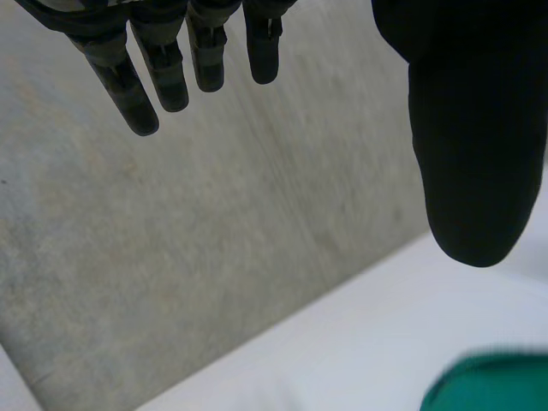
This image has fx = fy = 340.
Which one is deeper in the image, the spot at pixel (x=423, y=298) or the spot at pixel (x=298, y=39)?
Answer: Between the spot at pixel (x=298, y=39) and the spot at pixel (x=423, y=298), the one lying at greater depth is the spot at pixel (x=298, y=39).
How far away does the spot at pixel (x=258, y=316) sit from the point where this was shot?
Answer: From the lens, the spot at pixel (x=258, y=316) is about 0.680 metres away.
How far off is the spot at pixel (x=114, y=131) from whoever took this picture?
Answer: The z-distance from the camera to the spot at pixel (x=114, y=131) is 0.604 metres.
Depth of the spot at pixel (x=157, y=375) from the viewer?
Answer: From the lens, the spot at pixel (x=157, y=375) is about 0.632 metres away.
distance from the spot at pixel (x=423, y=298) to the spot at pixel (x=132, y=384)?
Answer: The distance from the spot at pixel (x=423, y=298) to the spot at pixel (x=132, y=384) is 0.543 metres.
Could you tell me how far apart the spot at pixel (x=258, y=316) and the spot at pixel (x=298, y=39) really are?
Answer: Between the spot at pixel (x=258, y=316) and the spot at pixel (x=298, y=39), the distance is 0.574 metres.
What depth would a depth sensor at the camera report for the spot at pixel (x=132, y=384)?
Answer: The camera sees the spot at pixel (x=132, y=384) at a depth of 0.620 metres.
